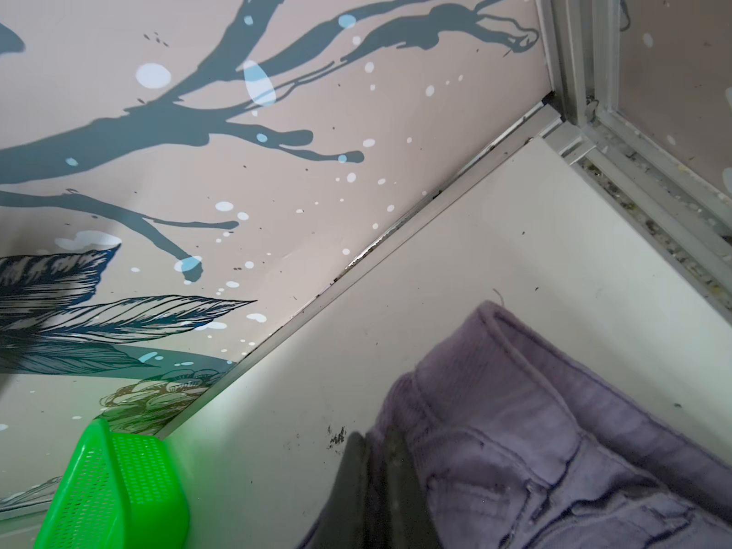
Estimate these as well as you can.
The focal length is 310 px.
Depth of point column 240, row 442 from the viewer? A rough figure will do.
Around 440 millimetres
Estimate how far point column 24, row 42 lies from point column 180, row 28 in the physical scene. A rough figure will do.
Around 79 millimetres
Let me know the depth of point column 621, row 363. A rough figure will do.
Around 215 millimetres
Which is at a greater distance from the camera, point column 24, row 42 or point column 177, row 411?
Point column 177, row 411
How far back from the lens is point column 180, row 28? A rough figure will do.
Around 189 millimetres
So is point column 100, row 267 further from the camera than 700 millimetres, would you say? Answer yes or no.
No
Length of the straight line joining point column 100, row 267 and point column 240, row 442? A rough figure will do.
Around 274 millimetres
